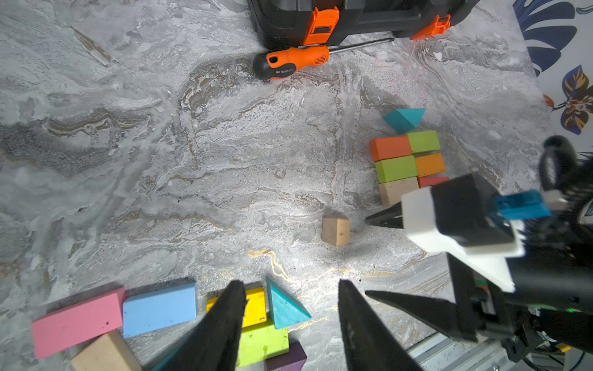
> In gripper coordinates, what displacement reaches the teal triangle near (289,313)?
left 3 millimeters, down 128 millimeters and forward 69 millimeters
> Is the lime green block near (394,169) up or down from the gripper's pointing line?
down
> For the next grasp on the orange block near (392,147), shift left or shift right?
right
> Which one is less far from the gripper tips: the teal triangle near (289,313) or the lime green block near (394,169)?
the teal triangle
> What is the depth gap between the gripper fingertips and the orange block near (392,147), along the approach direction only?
224 millimeters
